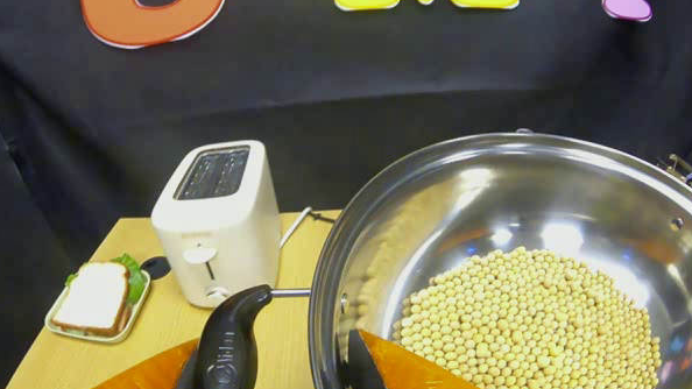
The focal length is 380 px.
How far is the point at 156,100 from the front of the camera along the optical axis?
1.856 feet

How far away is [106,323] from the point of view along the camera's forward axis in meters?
0.349

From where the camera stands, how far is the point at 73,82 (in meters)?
0.508

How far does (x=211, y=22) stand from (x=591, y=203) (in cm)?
58.5

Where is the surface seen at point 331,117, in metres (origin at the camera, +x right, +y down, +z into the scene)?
(-0.024, -0.154, 0.641)

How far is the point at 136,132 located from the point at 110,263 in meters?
0.294

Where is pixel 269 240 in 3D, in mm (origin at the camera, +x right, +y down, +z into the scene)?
(-94, 66, 452)

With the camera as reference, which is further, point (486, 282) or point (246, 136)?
point (246, 136)

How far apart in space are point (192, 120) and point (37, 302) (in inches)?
22.70

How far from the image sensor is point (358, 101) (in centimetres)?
63.4

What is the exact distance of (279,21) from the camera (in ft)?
1.769

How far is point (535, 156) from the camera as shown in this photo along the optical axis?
202 millimetres

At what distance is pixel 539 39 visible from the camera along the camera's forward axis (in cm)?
60.8

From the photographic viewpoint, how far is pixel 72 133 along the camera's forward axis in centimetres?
55.5

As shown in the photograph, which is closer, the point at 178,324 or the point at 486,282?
the point at 486,282

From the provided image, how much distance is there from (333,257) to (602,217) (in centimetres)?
17.6

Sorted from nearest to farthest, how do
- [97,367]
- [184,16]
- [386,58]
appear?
[97,367] < [184,16] < [386,58]

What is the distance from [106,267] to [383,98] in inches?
21.34

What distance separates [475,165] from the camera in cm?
20.1

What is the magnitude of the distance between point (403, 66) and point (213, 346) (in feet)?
2.000

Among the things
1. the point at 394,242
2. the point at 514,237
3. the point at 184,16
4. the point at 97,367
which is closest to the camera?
the point at 394,242

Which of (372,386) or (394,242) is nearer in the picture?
(372,386)

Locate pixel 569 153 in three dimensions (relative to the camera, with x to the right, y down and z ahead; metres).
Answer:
(0.138, -0.027, 0.199)
